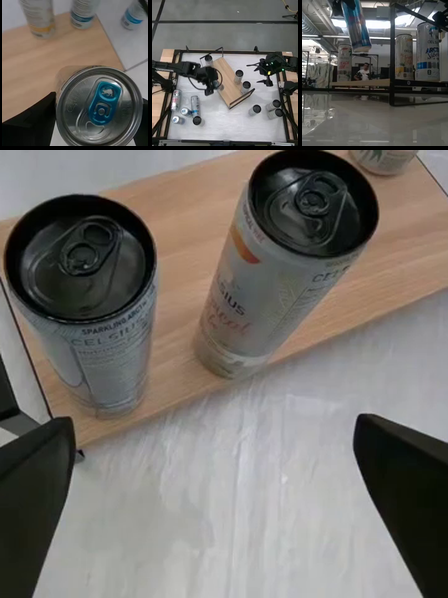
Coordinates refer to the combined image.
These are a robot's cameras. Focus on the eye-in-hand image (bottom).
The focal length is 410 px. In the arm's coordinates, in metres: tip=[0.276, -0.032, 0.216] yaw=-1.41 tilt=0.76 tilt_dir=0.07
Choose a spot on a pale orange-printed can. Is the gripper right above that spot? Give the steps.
Pale orange-printed can: pixel (285, 262)
Where the gripper would land: (166, 510)
Error right in the picture ≈ 0.035 m
Error up in the picture ≈ 0.080 m
Picture right, in the arm's axes = (cos(yaw), sin(yaw)) = (cos(-1.41), sin(-1.41)) = (0.160, -0.987)
Picture up, in the arm's axes = (-sin(yaw), cos(yaw)) = (0.987, 0.160)
Move = error right × picture right + error up × picture up = 0.035 × (0.160, -0.987) + 0.080 × (0.987, 0.160) = (0.085, -0.022) m
Target = tip + move = (0.276, -0.032) + (0.085, -0.022) = (0.361, -0.054) m
Length of the move = √(0.085² + (-0.022)²) = 0.088 m
Lined up (within 0.02 m)? 0.088 ≥ 0.02, so no
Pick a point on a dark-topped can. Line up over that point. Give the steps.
Dark-topped can: pixel (82, 298)
Where the gripper would land: (166, 510)
Error right in the picture ≈ -0.043 m
Error up in the picture ≈ 0.056 m
Picture right, in the arm's axes = (cos(yaw), sin(yaw)) = (cos(-1.41), sin(-1.41)) = (0.160, -0.987)
Picture up, in the arm's axes = (-sin(yaw), cos(yaw)) = (0.987, 0.160)
Move = error right × picture right + error up × picture up = -0.043 × (0.160, -0.987) + 0.056 × (0.987, 0.160) = (0.048, 0.051) m
Target = tip + move = (0.276, -0.032) + (0.048, 0.051) = (0.324, 0.019) m
Length of the move = √(0.048² + 0.051²) = 0.070 m
Lined up before moving (within 0.02 m)? 0.070 ≥ 0.02, so no
